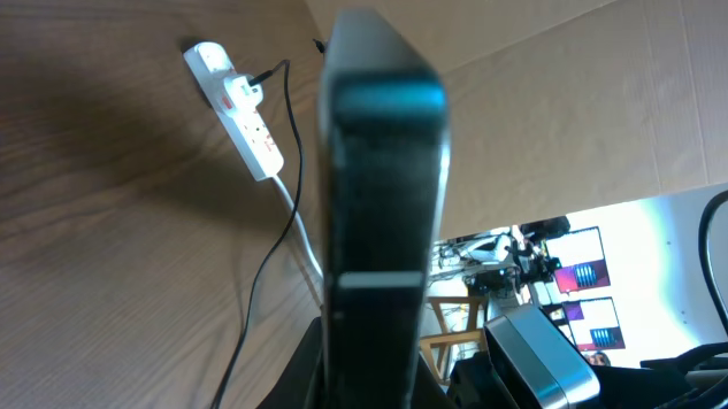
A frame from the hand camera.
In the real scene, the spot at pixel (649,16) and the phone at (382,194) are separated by 0.854 m, point to point.
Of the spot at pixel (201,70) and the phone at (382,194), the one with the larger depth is the spot at pixel (201,70).
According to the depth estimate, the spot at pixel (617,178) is 0.786 m from the camera.
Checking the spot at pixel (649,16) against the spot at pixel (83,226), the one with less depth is the spot at pixel (83,226).
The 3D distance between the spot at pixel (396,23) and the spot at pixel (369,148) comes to 0.868 m.
